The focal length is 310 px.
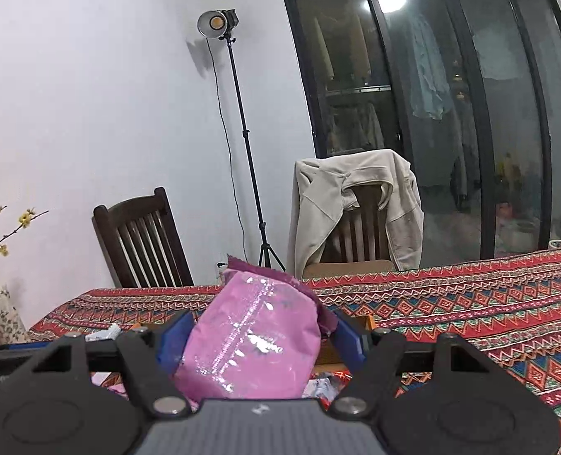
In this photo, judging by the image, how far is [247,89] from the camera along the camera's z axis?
5.589 feet

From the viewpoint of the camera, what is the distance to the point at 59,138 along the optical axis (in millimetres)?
697

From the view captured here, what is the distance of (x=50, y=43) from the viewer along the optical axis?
0.614 meters

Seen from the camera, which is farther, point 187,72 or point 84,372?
point 187,72

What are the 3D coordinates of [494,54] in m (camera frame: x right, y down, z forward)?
(1.514, -1.233, 1.507)

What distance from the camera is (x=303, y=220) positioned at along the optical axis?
1.249 m

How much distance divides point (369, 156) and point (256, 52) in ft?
3.436

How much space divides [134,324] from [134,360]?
0.560 m

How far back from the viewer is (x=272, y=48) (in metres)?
1.677

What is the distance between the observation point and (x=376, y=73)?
1796mm

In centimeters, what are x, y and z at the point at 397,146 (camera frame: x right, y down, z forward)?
(76.5, -53.6, 186.5)

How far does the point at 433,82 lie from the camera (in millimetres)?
1888

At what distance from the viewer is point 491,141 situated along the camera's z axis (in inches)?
64.22

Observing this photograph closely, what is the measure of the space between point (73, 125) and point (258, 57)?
1274 millimetres

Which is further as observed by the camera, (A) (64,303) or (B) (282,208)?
(B) (282,208)

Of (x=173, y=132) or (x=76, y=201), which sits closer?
(x=76, y=201)

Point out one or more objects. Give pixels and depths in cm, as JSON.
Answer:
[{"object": "pink snack bag", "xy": [257, 341], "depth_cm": 11.0}]

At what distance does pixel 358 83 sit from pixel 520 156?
4.186 feet
